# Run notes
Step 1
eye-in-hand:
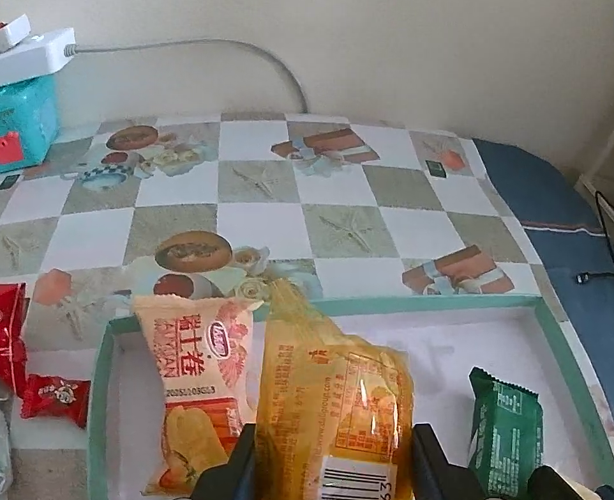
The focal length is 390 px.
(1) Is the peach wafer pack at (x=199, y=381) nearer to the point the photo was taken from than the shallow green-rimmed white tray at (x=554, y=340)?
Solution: Yes
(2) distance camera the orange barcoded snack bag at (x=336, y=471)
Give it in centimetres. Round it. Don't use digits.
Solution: Eight centimetres
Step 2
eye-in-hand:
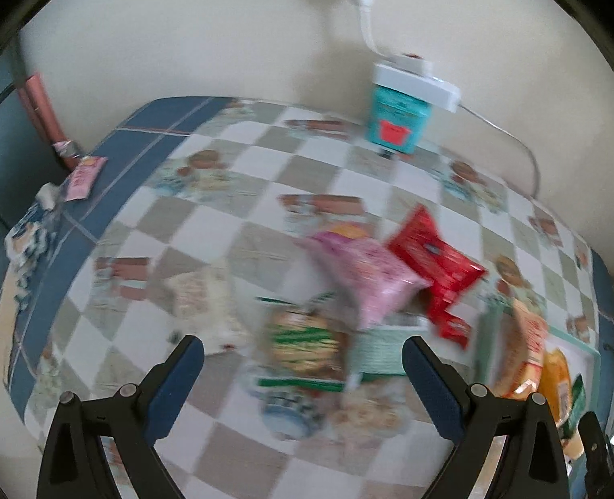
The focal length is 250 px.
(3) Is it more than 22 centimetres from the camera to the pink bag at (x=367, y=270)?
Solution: No
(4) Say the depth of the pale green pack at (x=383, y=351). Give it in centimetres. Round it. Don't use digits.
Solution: Seventeen centimetres
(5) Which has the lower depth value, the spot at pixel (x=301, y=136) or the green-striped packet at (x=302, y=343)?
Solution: The green-striped packet at (x=302, y=343)
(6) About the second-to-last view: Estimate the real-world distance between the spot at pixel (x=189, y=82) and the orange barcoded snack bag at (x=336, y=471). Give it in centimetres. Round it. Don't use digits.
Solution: Forty centimetres
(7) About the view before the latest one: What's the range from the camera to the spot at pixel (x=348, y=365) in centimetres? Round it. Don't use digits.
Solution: Ten centimetres
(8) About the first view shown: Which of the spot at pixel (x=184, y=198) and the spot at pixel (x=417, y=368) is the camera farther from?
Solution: The spot at pixel (x=184, y=198)
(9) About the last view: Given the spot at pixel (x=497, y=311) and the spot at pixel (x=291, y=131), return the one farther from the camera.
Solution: The spot at pixel (x=291, y=131)
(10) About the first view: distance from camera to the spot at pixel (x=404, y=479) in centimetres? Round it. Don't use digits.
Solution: Nine centimetres
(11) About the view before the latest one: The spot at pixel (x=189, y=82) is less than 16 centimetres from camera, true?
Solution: No
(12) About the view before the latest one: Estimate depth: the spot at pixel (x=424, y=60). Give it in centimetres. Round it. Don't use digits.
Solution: Forty centimetres
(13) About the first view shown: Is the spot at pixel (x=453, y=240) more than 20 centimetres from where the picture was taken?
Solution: Yes
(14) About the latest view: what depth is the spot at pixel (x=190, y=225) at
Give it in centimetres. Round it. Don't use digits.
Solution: Twenty-five centimetres
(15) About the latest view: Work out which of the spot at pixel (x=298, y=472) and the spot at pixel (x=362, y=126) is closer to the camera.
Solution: The spot at pixel (x=298, y=472)
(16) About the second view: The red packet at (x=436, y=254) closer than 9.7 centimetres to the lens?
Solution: No
